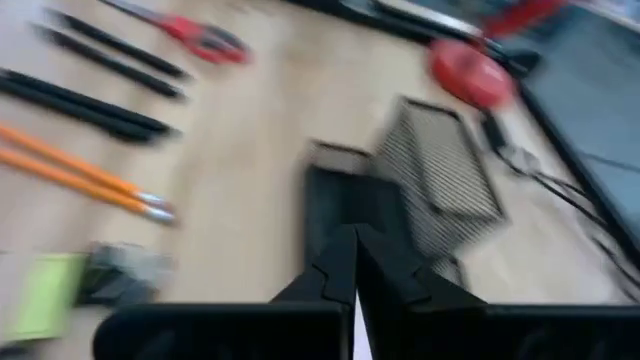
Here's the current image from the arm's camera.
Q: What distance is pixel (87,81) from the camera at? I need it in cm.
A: Pixel (87,81) sits about 28.6cm away.
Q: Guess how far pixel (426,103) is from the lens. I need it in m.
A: 0.250m.
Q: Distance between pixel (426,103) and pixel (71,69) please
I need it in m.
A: My estimate is 0.313m.
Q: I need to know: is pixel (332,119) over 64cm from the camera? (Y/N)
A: N
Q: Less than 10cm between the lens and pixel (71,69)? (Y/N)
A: N
